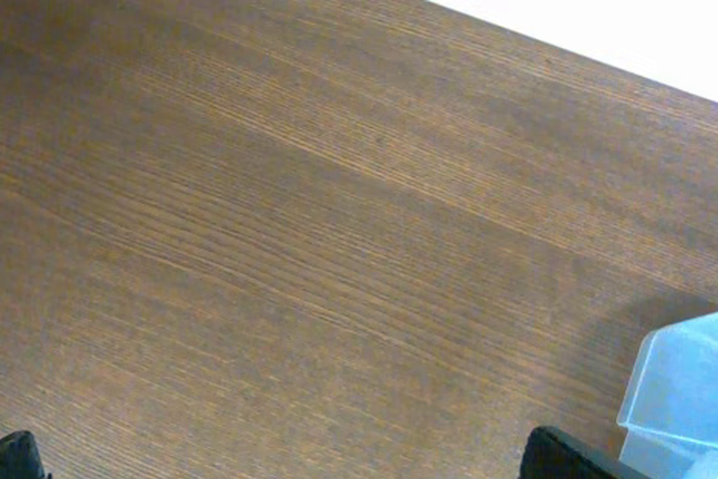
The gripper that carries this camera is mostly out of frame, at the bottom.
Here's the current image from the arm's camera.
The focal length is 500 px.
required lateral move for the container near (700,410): Right
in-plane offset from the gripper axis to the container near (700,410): Right by 0.253 meters; down by 0.135 meters
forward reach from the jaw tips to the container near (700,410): 0.169 meters
